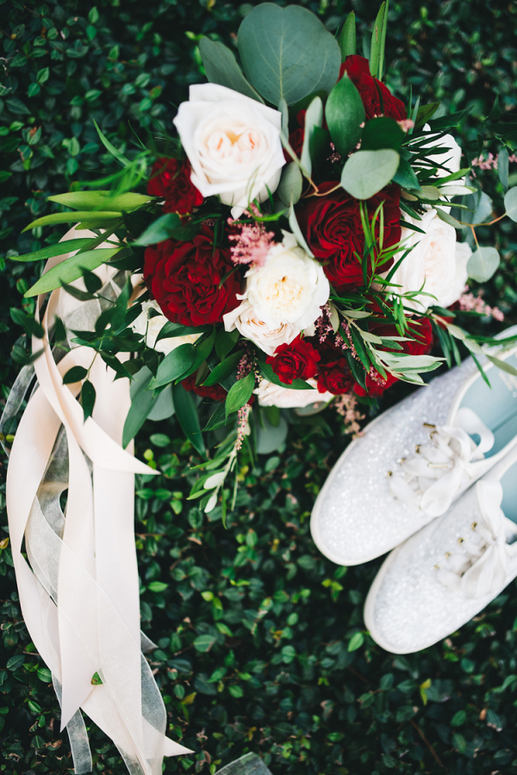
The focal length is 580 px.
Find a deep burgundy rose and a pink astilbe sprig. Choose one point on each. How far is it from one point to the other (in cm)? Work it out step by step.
Deep burgundy rose: pixel (346, 230), depth ~ 39.3 cm
Pink astilbe sprig: pixel (245, 409), depth ~ 50.6 cm
Difference across the image ~ 14.6 cm
Depth difference = 50.6 - 39.3 = 11.3 cm
Straight-line distance = sqrt(difference across the image**2 + depth difference**2) = sqrt(14.6**2 + 11.3**2) = 18.5 cm
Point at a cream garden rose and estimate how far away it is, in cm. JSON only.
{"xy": [231, 144], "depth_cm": 37.3}
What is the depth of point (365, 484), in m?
0.706
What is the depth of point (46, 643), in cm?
60.9
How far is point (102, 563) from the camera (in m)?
0.623
